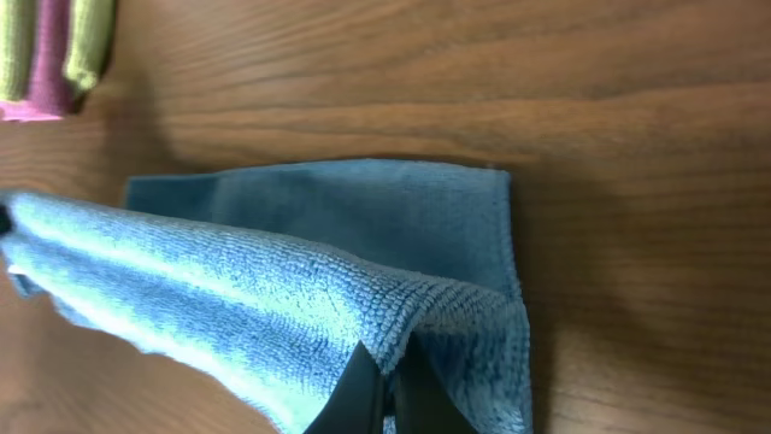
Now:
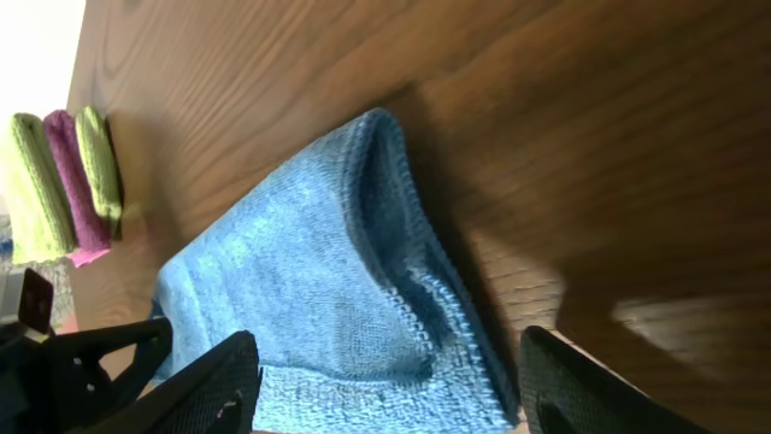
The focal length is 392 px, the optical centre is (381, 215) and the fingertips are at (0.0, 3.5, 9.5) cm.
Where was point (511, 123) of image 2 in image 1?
[633, 160]
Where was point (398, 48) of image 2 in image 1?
[541, 59]
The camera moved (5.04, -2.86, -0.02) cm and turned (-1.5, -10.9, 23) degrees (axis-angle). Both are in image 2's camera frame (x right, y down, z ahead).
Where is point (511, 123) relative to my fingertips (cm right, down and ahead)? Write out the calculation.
In image 1: (633, 160)
Lens distortion: small
Corrected for the turn = (633, 160) rotated by (1.5, 10.9, -23) degrees = (701, 15)
Shift in x = 701 − 511 = 190 px
Pixels from centre = 701 − 381 = 320 px
Depth = (focal length × move right − pixels from centre × move ahead) / shift = (392 × 5.04 − 320 × (-0.02)) / 190 = (1975.68 − (-6.4)) / 190 = 1982.08 / 190 = 10.4 cm
Right of the camera = (x − centre x) × depth / focal length = (511 − 381) × 10.4 / 392 = 3.4 cm
Down from the camera = (y − centre y) × depth / focal length = (123 − 215) × 10.4 / 392 = -2.4 cm
Offset = (right, down, depth) − fingertips = (3.4, -2.4, 10.4) − (0.0, 3.5, 9.5) = (3.4, -5.9, 0.9) cm
If I closed now, would that point be between the fingertips? no
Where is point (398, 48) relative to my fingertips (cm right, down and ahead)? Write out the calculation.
In image 1: (541, 59)
Lens distortion: small
Corrected for the turn = (541, 59) rotated by (1.5, 10.9, -23) degrees = (550, -38)
Shift in x = 550 − 398 = 152 px
Pixels from centre = 550 − 381 = 169 px
Depth = (focal length × move right − pixels from centre × move ahead) / shift = (392 × 5.04 − 169 × (-0.02)) / 152 = (1975.68 − (-3.38)) / 152 = 1979.06 / 152 = 13.0 cm
Right of the camera = (x − centre x) × depth / focal length = (398 − 381) × 13.0 / 392 = 0.6 cm
Down from the camera = (y − centre y) × depth / focal length = (48 − 215) × 13.0 / 392 = -5.5 cm
Offset = (right, down, depth) − fingertips = (0.6, -5.5, 13.0) − (0.0, 3.5, 9.5) = (0.6, -9.0, 3.5) cm
If I closed now, would that point be between the fingertips? no
